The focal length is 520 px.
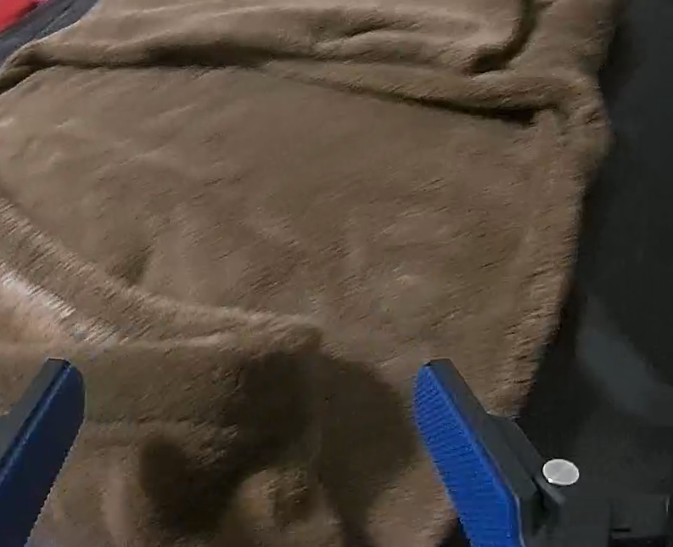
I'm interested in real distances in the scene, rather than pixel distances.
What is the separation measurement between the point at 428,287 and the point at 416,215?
0.038m

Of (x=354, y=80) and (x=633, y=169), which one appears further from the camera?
(x=354, y=80)

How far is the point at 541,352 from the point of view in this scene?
16.3 cm

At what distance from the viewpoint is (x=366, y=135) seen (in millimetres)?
258

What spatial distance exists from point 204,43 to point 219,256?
0.622 feet

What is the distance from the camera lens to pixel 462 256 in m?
0.198

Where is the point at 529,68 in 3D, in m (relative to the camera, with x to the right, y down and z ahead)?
(0.102, -0.101, 0.242)

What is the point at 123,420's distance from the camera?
14.1 cm

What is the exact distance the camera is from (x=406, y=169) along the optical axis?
0.235 meters

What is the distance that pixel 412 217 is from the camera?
21.7cm

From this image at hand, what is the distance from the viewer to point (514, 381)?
6.13 inches

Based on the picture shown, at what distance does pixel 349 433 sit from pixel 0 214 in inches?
7.02

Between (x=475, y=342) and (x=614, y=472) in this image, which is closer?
(x=614, y=472)

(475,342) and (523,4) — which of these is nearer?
(475,342)

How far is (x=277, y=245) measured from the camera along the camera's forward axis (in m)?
0.217

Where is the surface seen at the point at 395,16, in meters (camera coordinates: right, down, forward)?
(0.041, -0.154, 0.292)

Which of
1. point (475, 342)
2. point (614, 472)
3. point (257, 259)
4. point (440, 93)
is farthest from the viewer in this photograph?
point (440, 93)

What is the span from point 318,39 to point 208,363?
0.773 ft

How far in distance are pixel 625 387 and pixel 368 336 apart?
0.307 feet

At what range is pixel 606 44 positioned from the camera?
10.70 inches

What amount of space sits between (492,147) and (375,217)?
70 mm

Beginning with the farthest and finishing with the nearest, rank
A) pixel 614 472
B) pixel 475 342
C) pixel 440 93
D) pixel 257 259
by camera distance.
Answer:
pixel 440 93 > pixel 257 259 > pixel 475 342 > pixel 614 472

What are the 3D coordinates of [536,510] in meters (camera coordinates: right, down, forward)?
(0.033, 0.038, 0.074)
